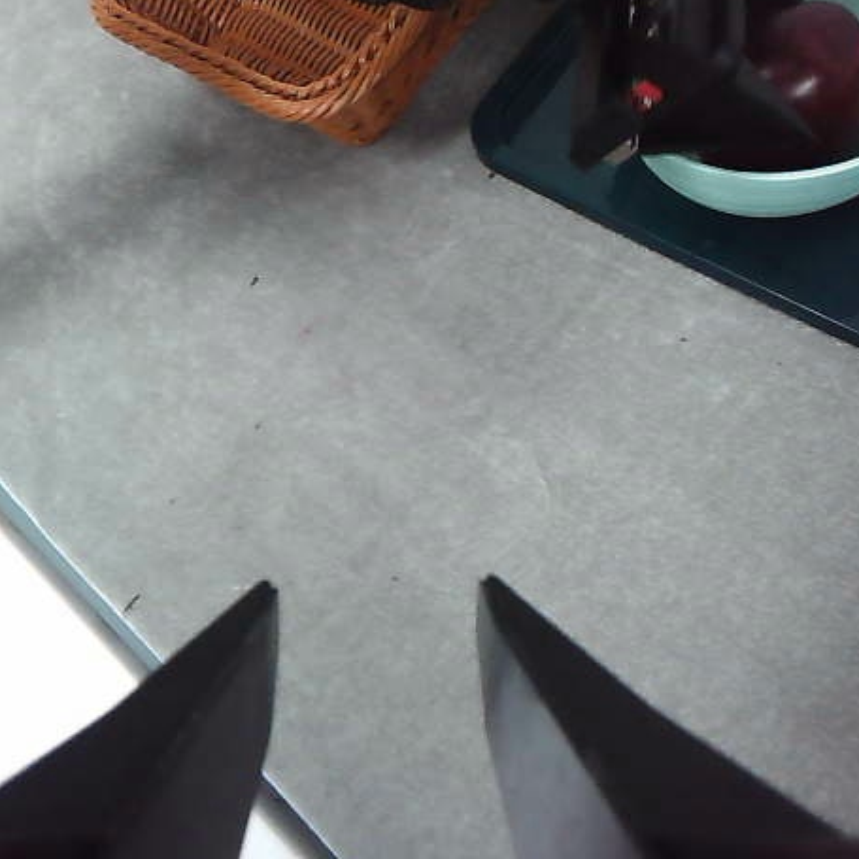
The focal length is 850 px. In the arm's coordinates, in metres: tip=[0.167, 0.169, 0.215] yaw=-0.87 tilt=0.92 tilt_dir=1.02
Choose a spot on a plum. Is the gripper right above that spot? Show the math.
Plum: pixel (822, 57)
Where the gripper would land: (587, 749)
Error right in the picture ≈ 0.108 m
Error up in the picture ≈ 0.204 m
Picture right, in the arm's axes = (cos(yaw), sin(yaw)) = (cos(-0.87), sin(-0.87)) = (0.645, -0.764)
Picture up, in the arm's axes = (-sin(yaw), cos(yaw)) = (0.764, 0.645)
Move = error right * picture right + error up * picture up = 0.108 * (0.645, -0.764) + 0.204 * (0.764, 0.645) = (0.226, 0.049) m
Goal = tip + move = (0.167, 0.169) + (0.226, 0.049) = (0.393, 0.218) m
Distance to move = sqrt(0.226^2 + 0.049^2) = 0.231 m
Lined up (within 0.02 m)? 0.231 >= 0.02, so no
